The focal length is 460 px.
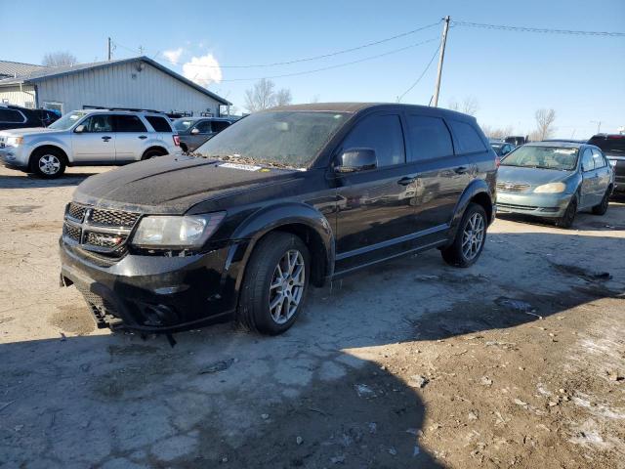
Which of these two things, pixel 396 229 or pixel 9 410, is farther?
pixel 396 229

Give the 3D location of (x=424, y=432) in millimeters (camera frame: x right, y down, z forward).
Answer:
(645, 1141, 2656)

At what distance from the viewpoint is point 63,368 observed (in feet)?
10.2

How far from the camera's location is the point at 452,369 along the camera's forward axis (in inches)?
133

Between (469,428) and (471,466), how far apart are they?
0.33 meters

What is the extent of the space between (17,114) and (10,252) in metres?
12.0

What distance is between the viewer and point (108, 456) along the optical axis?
2330 mm

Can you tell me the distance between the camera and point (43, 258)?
539cm

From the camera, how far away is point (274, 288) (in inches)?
142

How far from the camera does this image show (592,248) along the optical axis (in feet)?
25.2

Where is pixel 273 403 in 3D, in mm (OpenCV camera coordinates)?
(-238, 1040, 2842)

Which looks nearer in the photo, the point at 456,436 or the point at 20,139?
the point at 456,436

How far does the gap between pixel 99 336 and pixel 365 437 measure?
86.8 inches

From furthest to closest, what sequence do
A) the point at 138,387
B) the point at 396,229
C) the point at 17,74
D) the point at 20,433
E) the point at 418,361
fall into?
1. the point at 17,74
2. the point at 396,229
3. the point at 418,361
4. the point at 138,387
5. the point at 20,433

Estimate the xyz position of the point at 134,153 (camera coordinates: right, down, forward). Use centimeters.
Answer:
(-515, -233, 1330)

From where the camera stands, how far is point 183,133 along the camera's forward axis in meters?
16.6

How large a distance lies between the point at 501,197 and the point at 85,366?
8.45 m

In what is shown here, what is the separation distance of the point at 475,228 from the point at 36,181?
36.8 feet

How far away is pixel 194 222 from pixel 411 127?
112 inches

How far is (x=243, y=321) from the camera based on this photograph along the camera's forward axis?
3451mm

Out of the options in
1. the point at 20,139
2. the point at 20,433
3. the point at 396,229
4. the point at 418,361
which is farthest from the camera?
the point at 20,139

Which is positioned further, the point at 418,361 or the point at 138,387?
the point at 418,361

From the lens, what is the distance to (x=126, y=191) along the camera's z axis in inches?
130
